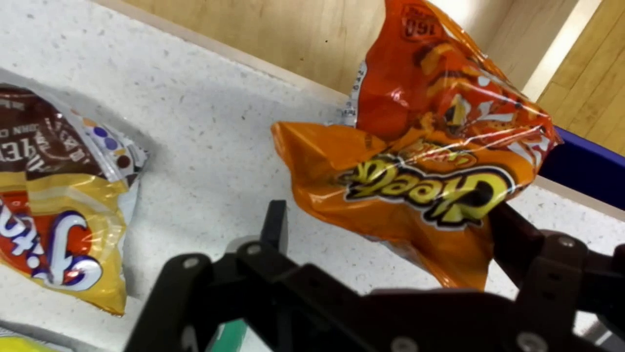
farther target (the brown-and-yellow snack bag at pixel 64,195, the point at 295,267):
The brown-and-yellow snack bag at pixel 64,195.
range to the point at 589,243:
8 inches.
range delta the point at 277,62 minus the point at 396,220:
7 inches.
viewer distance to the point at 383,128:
5 inches.
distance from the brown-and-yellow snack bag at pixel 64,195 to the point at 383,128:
6 inches.
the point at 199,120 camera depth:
7 inches.
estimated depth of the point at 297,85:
7 inches.
